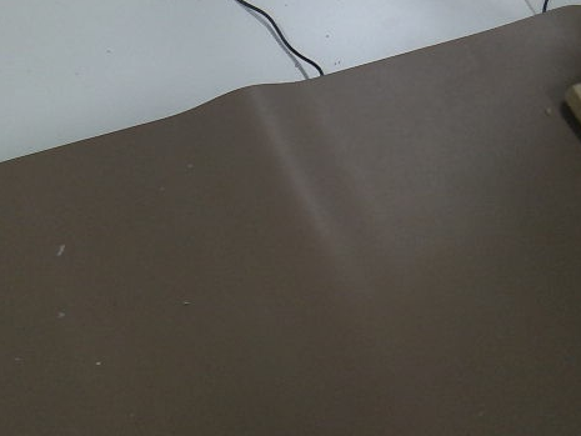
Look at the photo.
the surface at (426, 109) vs the surface at (101, 88) closest = The surface at (426, 109)
the surface at (20, 31) camera distance = 56.8 centimeters
depth of the surface at (577, 34) = 47.5 centimeters
the surface at (422, 370) depth value = 36.5 centimeters
the surface at (415, 53) camera range = 46.1 centimeters
distance camera to the surface at (491, 392) = 36.0 centimeters
